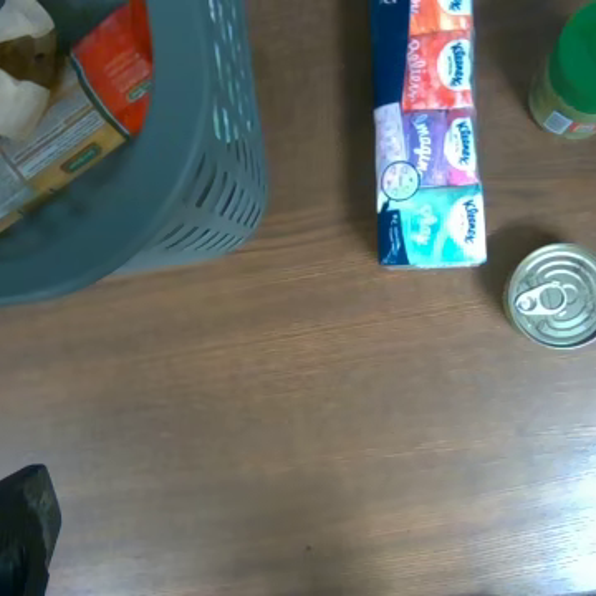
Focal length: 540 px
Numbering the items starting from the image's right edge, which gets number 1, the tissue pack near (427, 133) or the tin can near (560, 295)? the tin can
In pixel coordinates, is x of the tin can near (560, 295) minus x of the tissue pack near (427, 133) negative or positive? positive
